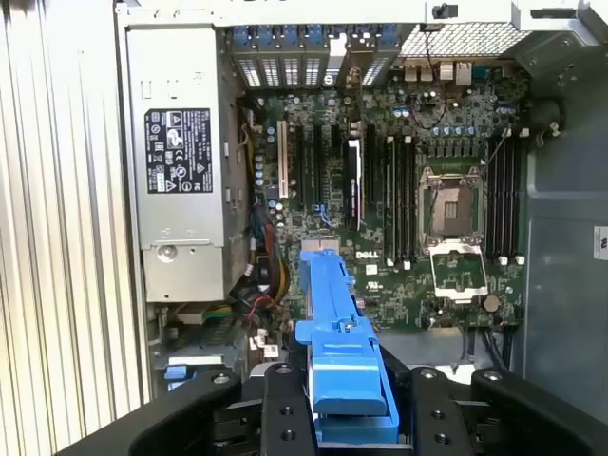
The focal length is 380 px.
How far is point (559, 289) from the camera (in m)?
0.40
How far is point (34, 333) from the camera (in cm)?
48.0
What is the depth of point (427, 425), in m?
0.09
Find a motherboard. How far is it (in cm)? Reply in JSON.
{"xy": [429, 175], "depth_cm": 44.3}
